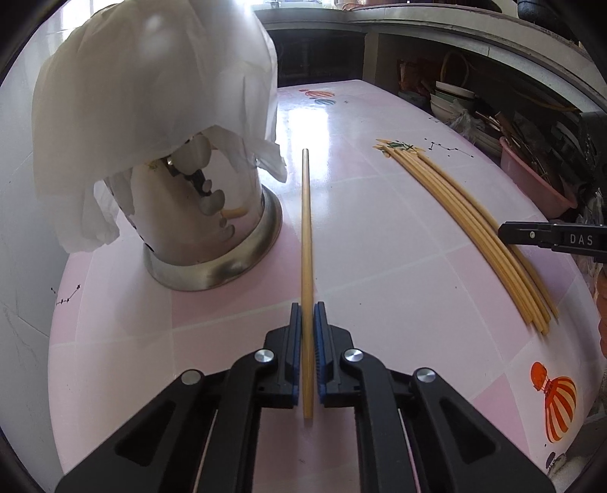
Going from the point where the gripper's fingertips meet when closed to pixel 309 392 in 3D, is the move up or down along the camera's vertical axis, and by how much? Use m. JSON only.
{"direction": "down", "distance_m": 0.035}

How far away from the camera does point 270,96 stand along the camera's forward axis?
8.7cm

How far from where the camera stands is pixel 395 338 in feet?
0.399

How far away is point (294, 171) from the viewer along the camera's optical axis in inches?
8.58

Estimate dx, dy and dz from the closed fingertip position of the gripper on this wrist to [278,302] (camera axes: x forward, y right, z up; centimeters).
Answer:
(0.8, -1.5, 0.7)

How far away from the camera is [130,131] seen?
0.053m

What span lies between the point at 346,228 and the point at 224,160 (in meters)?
0.102

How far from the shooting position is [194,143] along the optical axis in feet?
0.275

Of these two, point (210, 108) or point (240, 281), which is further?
point (240, 281)

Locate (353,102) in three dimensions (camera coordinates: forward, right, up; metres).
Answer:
(0.365, 0.093, 0.290)

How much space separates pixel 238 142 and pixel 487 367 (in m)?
0.197

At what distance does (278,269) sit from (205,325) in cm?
6.0

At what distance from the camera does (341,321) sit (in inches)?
5.11

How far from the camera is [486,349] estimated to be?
109 millimetres

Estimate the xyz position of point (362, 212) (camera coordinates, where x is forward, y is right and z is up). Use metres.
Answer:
(0.181, 0.047, 0.034)

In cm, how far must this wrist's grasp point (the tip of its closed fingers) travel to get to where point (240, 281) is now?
4.8

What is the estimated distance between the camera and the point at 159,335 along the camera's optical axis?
0.123 meters

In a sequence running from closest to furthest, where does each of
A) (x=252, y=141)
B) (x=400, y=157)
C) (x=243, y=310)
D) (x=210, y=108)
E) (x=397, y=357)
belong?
(x=210, y=108) → (x=252, y=141) → (x=397, y=357) → (x=243, y=310) → (x=400, y=157)

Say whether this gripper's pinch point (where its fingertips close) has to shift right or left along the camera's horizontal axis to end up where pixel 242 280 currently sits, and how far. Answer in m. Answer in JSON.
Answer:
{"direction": "left", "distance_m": 0.039}

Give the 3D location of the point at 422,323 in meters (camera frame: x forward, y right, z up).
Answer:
(0.126, 0.073, -0.041)

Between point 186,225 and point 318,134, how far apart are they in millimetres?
225

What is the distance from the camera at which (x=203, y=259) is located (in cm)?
13.8

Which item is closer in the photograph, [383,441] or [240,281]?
[383,441]

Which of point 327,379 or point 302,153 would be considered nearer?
point 327,379

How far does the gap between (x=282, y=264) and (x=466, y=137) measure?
699 mm

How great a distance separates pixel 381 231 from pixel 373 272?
0.126ft

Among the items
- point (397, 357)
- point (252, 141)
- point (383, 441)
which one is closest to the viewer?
point (383, 441)
